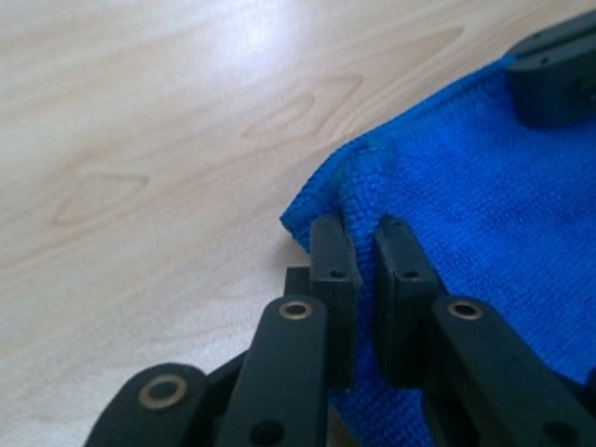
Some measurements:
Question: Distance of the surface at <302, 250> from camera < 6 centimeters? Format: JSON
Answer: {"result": false}

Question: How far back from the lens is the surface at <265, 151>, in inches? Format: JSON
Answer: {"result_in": 5.9}

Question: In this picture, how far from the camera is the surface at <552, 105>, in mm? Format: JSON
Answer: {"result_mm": 127}

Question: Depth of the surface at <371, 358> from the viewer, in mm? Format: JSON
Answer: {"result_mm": 88}

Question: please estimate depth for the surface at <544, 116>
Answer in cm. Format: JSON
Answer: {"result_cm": 12.2}

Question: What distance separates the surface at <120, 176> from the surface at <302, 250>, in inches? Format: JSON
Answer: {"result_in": 2.7}

